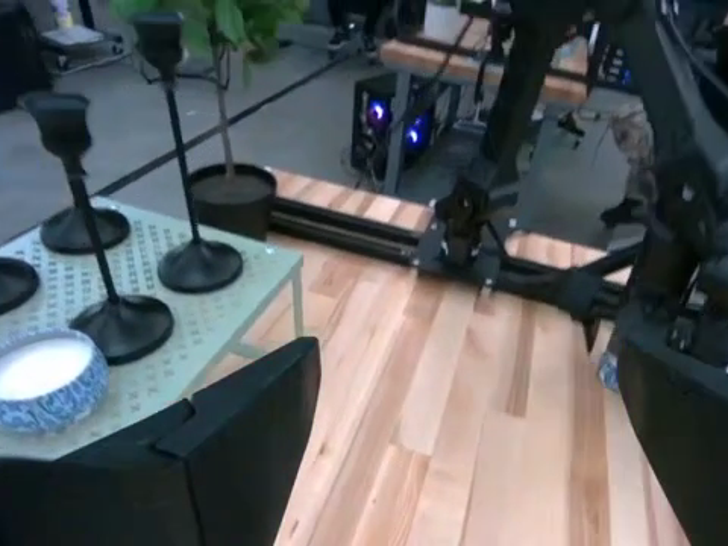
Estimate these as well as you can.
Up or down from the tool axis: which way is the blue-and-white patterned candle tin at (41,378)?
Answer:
down
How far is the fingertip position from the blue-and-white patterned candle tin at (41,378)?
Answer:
31.2 centimetres
